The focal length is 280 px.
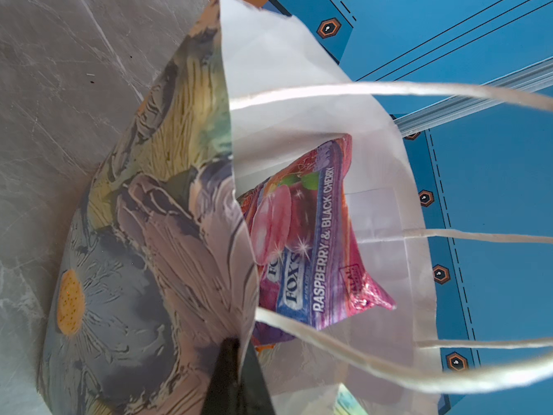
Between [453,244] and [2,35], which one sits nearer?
[2,35]

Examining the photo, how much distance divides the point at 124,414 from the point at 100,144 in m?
0.269

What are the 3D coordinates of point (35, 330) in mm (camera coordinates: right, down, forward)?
(-214, 102, 223)

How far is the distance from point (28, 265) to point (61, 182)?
0.258 ft

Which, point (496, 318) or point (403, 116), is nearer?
point (496, 318)

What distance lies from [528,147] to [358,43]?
1.573 feet

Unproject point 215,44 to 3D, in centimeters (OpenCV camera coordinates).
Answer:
(-1.9, -4.7, 8.2)

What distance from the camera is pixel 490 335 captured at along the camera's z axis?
0.741 m

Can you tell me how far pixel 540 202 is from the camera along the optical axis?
71.7cm

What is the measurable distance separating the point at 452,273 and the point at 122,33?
0.885 m

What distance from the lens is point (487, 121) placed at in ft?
2.616

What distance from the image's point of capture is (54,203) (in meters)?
0.248

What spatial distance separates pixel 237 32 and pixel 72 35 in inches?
12.52

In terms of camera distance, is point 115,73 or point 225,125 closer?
point 225,125

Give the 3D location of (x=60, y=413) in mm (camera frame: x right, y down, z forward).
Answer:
(-139, 124, 166)

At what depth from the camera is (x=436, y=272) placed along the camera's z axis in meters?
0.822

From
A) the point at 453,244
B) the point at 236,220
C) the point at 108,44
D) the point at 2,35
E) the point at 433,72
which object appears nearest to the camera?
the point at 236,220

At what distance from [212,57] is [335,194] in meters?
0.096

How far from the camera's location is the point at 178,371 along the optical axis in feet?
0.321

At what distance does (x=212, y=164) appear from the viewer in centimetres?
8.1

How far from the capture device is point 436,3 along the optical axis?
0.541 metres

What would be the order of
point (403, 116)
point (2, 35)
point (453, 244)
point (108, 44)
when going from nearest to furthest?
point (2, 35)
point (108, 44)
point (453, 244)
point (403, 116)

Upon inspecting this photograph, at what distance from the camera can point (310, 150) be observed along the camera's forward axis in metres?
0.198
